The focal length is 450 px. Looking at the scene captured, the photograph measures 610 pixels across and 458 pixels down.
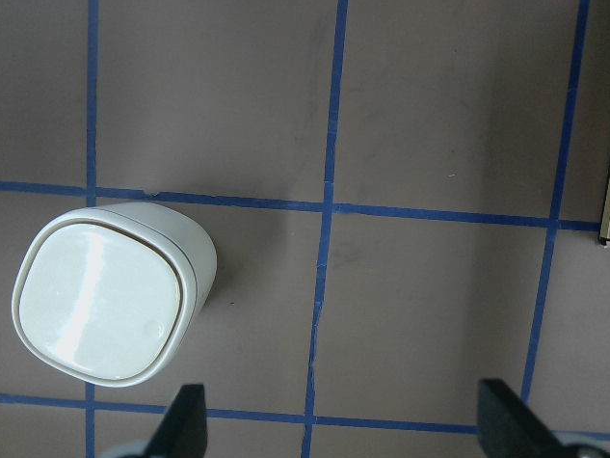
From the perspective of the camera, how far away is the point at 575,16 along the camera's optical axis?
42.9 centimetres

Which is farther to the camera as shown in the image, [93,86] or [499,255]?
[499,255]

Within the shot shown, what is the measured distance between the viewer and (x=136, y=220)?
0.34 m

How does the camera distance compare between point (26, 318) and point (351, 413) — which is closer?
point (26, 318)

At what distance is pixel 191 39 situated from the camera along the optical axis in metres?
0.43

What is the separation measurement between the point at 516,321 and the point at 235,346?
30.5cm

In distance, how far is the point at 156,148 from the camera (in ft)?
1.48

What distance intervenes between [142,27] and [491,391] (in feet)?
1.45

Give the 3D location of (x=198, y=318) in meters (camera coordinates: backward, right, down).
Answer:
(-0.481, -0.114, 0.097)

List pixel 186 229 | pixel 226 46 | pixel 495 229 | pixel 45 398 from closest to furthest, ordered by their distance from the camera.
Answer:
pixel 186 229
pixel 226 46
pixel 495 229
pixel 45 398

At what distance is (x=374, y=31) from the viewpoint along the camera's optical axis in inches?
17.05

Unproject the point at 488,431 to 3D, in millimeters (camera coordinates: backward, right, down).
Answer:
(-137, 56, 62)

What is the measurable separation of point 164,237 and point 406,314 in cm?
27.0

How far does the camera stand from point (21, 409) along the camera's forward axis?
1.641ft

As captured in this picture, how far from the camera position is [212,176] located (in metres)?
0.46

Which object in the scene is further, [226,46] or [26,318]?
[226,46]

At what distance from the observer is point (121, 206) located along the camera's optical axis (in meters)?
0.40

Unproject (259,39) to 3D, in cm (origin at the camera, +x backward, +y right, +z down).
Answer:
(-43.5, -4.4, -18.6)

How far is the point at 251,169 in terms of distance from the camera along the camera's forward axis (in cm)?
45.6

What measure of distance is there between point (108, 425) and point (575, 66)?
2.051ft

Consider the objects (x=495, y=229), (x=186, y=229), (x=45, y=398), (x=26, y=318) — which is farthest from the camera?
(x=45, y=398)

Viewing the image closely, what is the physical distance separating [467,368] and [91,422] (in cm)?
42.5

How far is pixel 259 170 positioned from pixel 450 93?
20.6 cm
